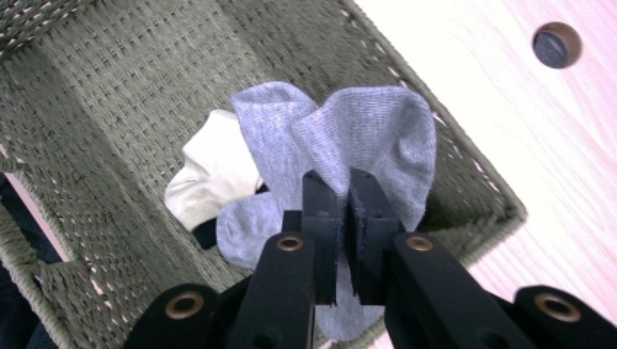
Question: Tell me how far into the scene point (606, 119) sits, measured from the camera.
Answer: It's roughly 30.8 centimeters from the lens.

Question: How far back from the lens is point (489, 150)?
Answer: Roughly 30.5 centimeters from the viewpoint.

Question: For this image, determine the depth of the grey sock at (379, 138).
Answer: Roughly 12.6 centimeters from the viewpoint.

Question: Tell me the distance from the viewpoint to point (95, 102).
Answer: It's about 30.6 centimeters away.

